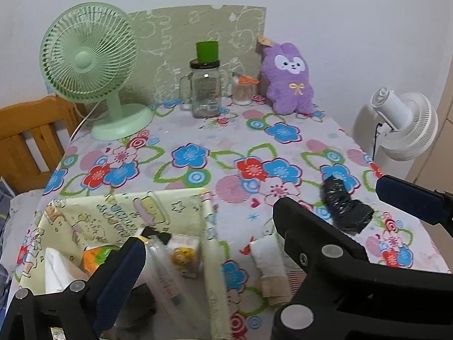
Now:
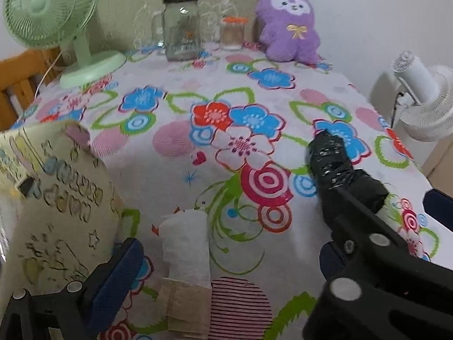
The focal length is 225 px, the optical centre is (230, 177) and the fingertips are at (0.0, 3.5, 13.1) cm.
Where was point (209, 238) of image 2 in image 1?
[279, 251]
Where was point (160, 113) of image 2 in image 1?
[211, 169]
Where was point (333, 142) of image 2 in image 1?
[338, 184]
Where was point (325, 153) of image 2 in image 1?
[333, 191]
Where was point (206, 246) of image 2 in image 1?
[279, 255]
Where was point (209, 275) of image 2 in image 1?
[284, 270]
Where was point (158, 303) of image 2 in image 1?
[260, 292]
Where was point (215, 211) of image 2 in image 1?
[276, 235]
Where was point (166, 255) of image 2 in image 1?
[258, 264]
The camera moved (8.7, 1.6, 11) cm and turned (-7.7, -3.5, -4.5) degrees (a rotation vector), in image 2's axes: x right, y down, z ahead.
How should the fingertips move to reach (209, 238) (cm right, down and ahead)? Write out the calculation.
Same point in image 1: (279, 251)
Lens distortion: small
Without the rotation = (279, 251) rotated by (7.7, 3.5, 4.5) degrees = (287, 224)
Disparity in x = 287 - 209 = 78 px
Pixels from centre = 287 - 230 = 57 px
Depth = (focal length * move right - pixels from centre * move ahead) / disparity = (225 * 8.7 - 57 * 11) / 78 = (1957.5 - 627) / 78 = 1330.5 / 78 = 17.1 cm
Right of the camera: about -1.6 cm
Down from the camera: about 4.8 cm
Offset = (right, down, depth) - fingertips = (-1.6, 4.8, 17.1) - (0.0, 3.5, 13.1) = (-1.6, 1.3, 4.0) cm
Between the fingers? no
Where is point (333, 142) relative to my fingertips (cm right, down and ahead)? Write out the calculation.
Same point in image 1: (338, 184)
Lens distortion: too large to triangulate
Depth: about 20.5 cm
Right of the camera: about 10.3 cm
Down from the camera: about -3.5 cm
Offset = (right, down, depth) - fingertips = (10.3, -3.5, 20.5) - (0.0, 3.5, 13.1) = (10.3, -7.0, 7.4) cm
Between the fingers? no
